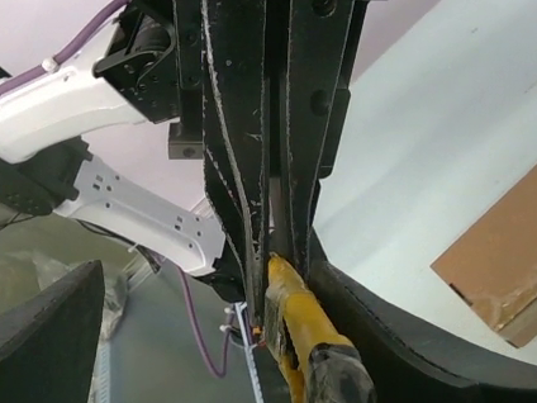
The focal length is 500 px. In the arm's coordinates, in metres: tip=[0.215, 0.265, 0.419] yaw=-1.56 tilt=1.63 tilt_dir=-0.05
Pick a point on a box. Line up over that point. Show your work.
Box: pixel (536, 252)
Where the gripper would land: below the picture
Offset right in the picture ≈ 0.046 m
Offset up in the picture ≈ 0.172 m
Picture right, in the arm's axes = (cos(yaw), sin(yaw)) = (cos(-1.56), sin(-1.56)) = (0.011, -1.000)
Picture up, in the arm's axes = (-sin(yaw), cos(yaw)) = (1.000, 0.011)
Move = offset right · picture right + offset up · picture up = 0.046 · (0.011, -1.000) + 0.172 · (1.000, 0.011) = (0.173, -0.044) m
Target = tip + move = (0.215, 0.265) + (0.173, -0.044) = (0.388, 0.221) m
Length of the move = √(0.173² + (-0.044)²) = 0.179 m
Lined up to begin with (within 0.02 m)? 0.179 ≥ 0.02, so no
